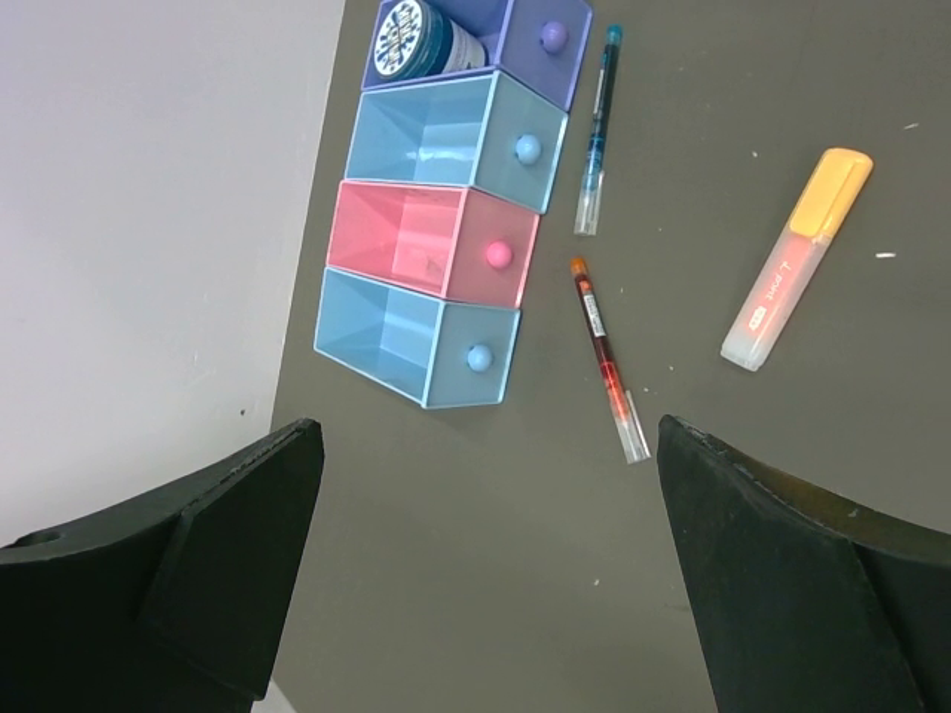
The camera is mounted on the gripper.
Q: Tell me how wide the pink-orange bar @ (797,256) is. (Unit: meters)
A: Maybe 0.023 meters.
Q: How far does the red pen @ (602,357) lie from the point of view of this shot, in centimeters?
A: About 37.7 centimeters from the camera.
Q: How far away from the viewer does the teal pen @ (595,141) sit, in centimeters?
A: Maybe 39.1 centimeters.
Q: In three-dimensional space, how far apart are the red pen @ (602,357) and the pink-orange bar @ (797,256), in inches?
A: My estimate is 5.0 inches.
